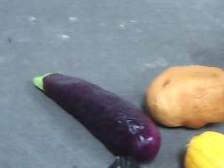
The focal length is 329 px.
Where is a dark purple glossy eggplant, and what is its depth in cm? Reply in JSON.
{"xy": [101, 114], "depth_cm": 28.9}
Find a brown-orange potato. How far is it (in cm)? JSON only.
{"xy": [194, 94], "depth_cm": 30.7}
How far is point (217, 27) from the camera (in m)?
0.574
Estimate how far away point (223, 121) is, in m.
0.351
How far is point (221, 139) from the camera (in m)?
0.265
